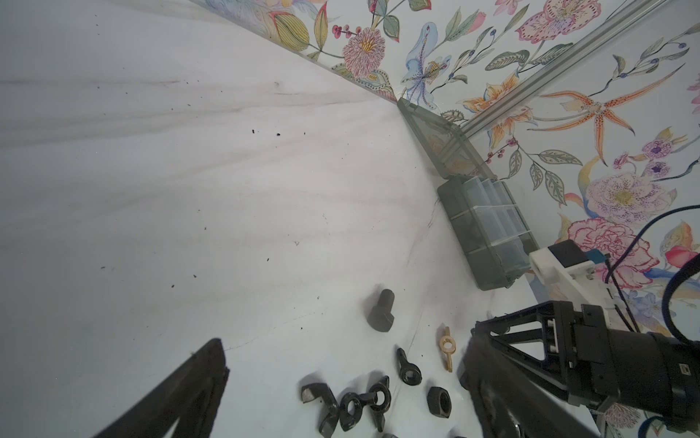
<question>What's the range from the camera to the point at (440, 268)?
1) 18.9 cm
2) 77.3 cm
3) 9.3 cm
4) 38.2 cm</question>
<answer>4)</answer>
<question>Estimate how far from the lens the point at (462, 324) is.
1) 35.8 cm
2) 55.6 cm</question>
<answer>1)</answer>
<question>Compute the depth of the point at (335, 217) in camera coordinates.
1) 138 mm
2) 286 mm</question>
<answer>2)</answer>
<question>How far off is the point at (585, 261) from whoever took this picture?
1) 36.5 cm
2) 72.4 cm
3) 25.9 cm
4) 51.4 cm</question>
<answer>3)</answer>
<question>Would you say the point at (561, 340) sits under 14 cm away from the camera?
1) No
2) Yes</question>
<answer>1)</answer>
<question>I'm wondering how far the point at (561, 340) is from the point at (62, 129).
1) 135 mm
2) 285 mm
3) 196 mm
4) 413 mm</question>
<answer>4)</answer>
